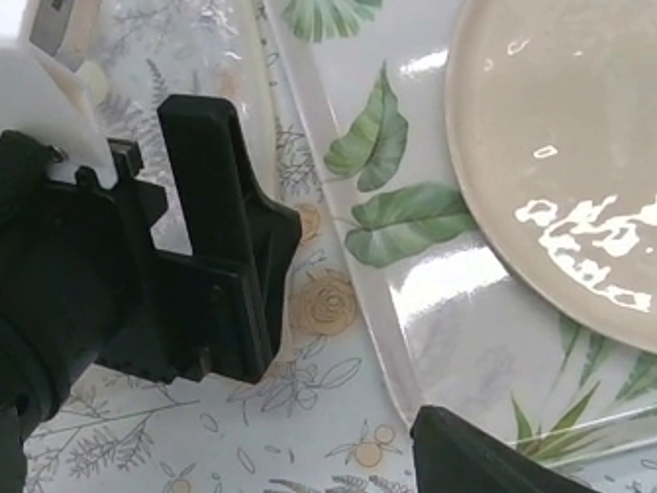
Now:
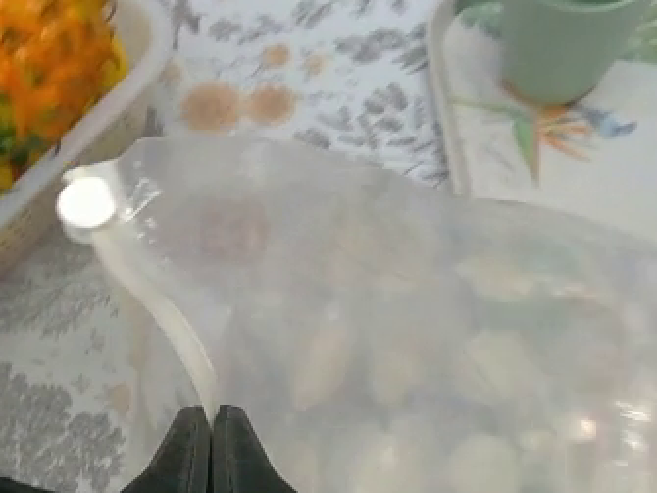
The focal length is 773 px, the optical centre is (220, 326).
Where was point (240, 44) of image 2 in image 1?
out of view
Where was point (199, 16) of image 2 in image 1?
out of view
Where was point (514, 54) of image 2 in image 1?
out of view
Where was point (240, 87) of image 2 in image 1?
out of view
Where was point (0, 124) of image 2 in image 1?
out of view
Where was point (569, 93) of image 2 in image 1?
out of view
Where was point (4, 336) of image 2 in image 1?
out of view
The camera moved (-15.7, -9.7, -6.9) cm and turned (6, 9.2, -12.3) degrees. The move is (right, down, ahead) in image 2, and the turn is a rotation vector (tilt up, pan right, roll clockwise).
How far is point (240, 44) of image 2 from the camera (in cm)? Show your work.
Match in image 1: out of view, so can't triangulate
Depth ~ 53.0 cm
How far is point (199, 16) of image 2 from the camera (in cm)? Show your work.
Match in image 1: out of view, so can't triangulate
Depth ~ 54.1 cm
